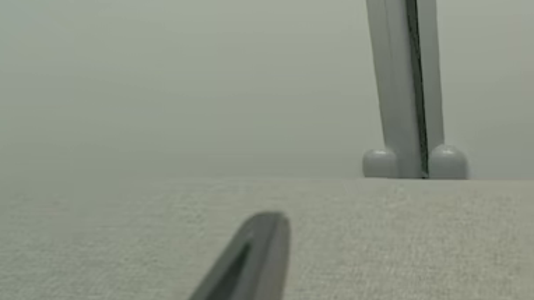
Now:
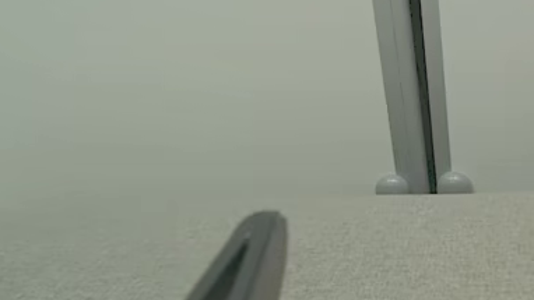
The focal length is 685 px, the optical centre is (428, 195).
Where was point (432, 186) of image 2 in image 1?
[424, 161]
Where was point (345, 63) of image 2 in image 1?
[330, 22]
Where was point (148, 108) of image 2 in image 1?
[119, 64]
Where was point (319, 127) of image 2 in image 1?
[301, 91]
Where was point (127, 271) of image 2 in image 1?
[47, 265]
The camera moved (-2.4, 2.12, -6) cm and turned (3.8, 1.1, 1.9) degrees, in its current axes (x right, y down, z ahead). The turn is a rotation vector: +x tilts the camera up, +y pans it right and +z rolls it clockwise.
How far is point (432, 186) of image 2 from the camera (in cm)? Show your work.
Same point in image 1: (424, 161)
Lens distortion: small
Without the rotation = (424, 161) rotated by (-3.8, -1.1, -1.9) degrees = (410, 207)
Disparity in x = 410 - 432 = -22 px
Pixels from centre = 410 - 428 = -18 px
Depth = (focal length · move right - pixels from centre · move ahead) / disparity = (685 · (-2.4) - (-18) · (-6)) / (-22) = (-1644 - 108) / (-22) = -1752 / (-22) = 79.6 cm
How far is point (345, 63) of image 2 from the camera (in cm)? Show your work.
Same point in image 1: (330, 22)
Lens distortion: small
Without the rotation = (330, 22) rotated by (-3.8, -1.1, -1.9) degrees = (313, 73)
Disparity in x = 313 - 345 = -32 px
Pixels from centre = 313 - 428 = -115 px
Depth = (focal length · move right - pixels from centre · move ahead) / disparity = (685 · (-2.4) - (-115) · (-6)) / (-32) = (-1644 - 690) / (-32) = -2334 / (-32) = 72.9 cm
